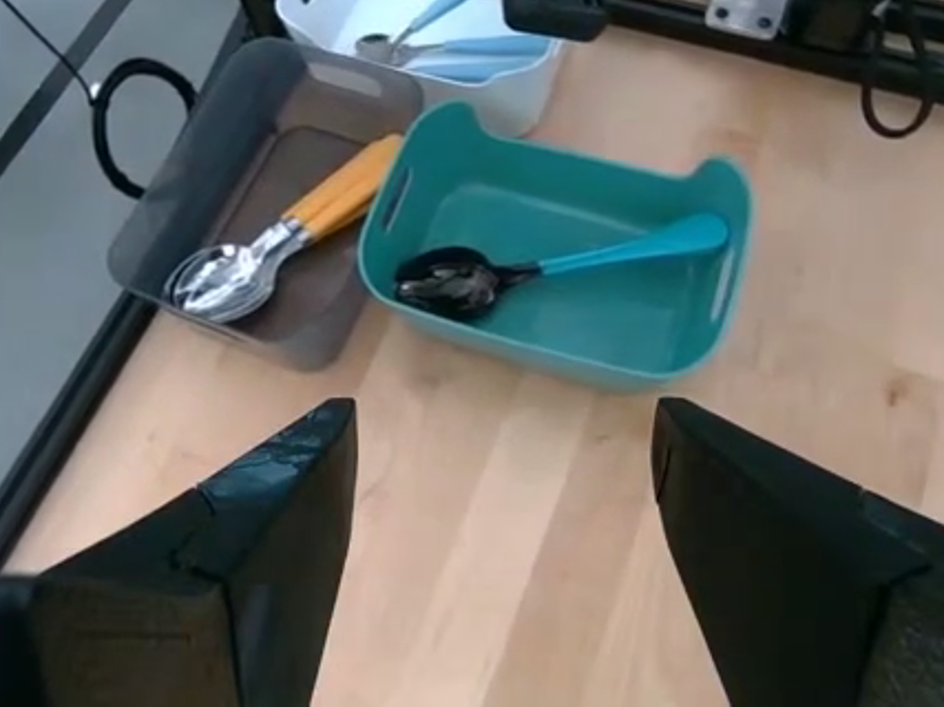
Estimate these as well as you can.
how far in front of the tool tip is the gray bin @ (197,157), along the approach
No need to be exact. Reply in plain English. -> Something like 39 cm.
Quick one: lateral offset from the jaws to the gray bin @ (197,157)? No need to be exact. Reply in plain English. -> Close to 17 cm to the left.
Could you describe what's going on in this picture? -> Three plastic bins holding spoons and other utensils sit near the edge of a light wooden table. Two dark gripper fingers reach in from the bottom of the view, with an empty stretch of tabletop between them.
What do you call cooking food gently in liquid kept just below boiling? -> Simmering
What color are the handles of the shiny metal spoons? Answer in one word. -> Orange
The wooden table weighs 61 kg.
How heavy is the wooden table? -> 61 kg
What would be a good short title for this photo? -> Sorting utensils into bins
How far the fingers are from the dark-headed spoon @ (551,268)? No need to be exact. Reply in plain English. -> The gap is 35 cm.
